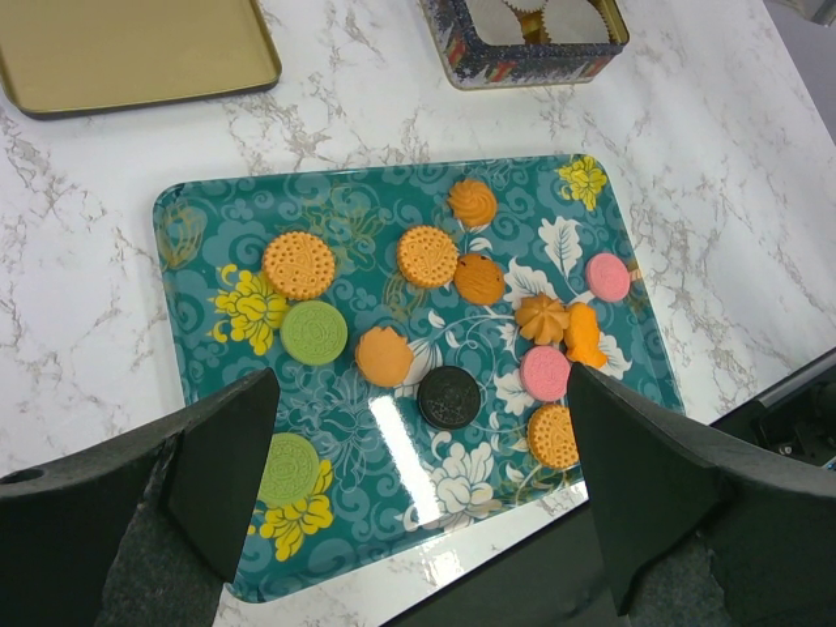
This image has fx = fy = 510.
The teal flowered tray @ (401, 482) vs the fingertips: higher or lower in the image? Lower.
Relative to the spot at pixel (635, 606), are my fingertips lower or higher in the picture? Higher.
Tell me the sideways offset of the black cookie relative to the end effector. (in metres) right: 0.018
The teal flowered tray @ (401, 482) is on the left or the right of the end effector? left
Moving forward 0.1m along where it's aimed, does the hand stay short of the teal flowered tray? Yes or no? No.
